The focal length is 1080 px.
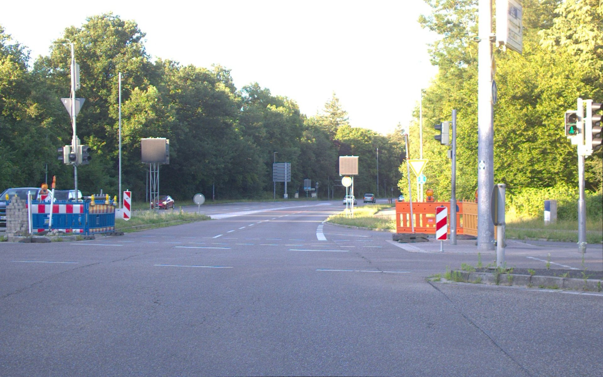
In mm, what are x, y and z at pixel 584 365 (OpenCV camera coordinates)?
(2272, 1432, 8567)

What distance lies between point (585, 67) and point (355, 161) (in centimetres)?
1567

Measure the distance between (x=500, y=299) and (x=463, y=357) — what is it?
4.29 meters

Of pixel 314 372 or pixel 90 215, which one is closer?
pixel 314 372

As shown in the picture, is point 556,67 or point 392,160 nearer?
point 392,160

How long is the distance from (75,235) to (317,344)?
20.8 metres

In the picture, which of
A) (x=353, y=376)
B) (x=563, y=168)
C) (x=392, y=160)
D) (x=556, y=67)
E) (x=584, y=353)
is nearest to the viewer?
(x=353, y=376)

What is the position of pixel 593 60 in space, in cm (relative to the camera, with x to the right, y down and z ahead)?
(1532, -645, 5616)

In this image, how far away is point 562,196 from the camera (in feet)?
154

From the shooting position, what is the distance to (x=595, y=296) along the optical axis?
13.6 meters

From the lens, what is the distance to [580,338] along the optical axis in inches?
392

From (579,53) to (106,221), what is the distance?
30.6m

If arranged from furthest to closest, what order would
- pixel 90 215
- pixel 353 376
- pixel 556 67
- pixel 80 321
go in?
pixel 556 67, pixel 90 215, pixel 80 321, pixel 353 376

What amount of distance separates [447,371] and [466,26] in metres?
65.2

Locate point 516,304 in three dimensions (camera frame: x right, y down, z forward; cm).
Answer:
(253, 139, 1256)

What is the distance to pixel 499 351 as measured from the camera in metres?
9.24

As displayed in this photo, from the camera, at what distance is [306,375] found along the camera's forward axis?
8103mm

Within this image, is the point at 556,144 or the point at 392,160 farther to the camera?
the point at 556,144

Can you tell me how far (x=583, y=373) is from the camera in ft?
27.2

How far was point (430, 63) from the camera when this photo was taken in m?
69.6

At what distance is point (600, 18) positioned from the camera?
5584 cm

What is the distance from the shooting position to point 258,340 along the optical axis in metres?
9.89

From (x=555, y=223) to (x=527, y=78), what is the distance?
1048 cm
